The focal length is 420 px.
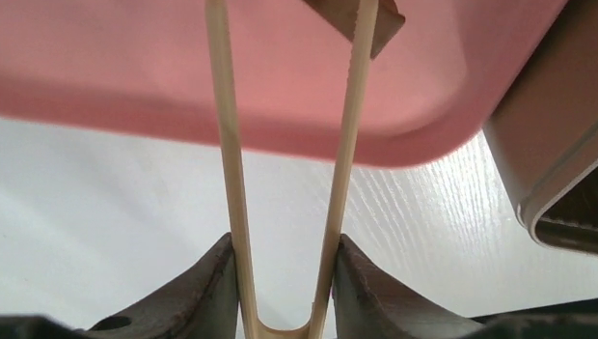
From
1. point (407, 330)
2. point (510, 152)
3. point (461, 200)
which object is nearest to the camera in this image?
point (407, 330)

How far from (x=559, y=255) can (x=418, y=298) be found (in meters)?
0.225

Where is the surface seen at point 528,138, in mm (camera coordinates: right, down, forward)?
(78, -10, 143)

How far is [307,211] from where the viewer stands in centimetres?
23.3

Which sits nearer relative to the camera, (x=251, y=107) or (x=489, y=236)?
(x=251, y=107)

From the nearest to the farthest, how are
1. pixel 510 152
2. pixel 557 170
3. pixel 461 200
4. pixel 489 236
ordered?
pixel 557 170, pixel 510 152, pixel 461 200, pixel 489 236

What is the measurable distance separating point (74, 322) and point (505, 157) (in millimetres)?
376

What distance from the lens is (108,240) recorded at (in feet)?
0.851

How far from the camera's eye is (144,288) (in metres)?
0.309

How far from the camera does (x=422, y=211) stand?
0.230m

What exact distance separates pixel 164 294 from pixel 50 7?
11.7cm

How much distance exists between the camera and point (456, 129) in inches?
6.85

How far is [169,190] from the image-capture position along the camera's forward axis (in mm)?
222

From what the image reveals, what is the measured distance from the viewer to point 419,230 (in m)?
0.244

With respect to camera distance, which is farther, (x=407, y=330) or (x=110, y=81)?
(x=110, y=81)

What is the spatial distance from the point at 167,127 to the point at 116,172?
57mm

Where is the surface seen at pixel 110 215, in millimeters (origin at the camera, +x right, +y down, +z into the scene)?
(-111, 27, 240)

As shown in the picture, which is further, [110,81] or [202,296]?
[110,81]

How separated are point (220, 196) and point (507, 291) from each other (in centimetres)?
22.0

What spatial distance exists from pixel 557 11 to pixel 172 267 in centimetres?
25.7

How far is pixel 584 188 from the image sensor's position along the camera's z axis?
16.1cm

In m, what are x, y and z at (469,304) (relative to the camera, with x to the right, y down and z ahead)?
(0.131, 0.104, 0.317)

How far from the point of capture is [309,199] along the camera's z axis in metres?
0.225
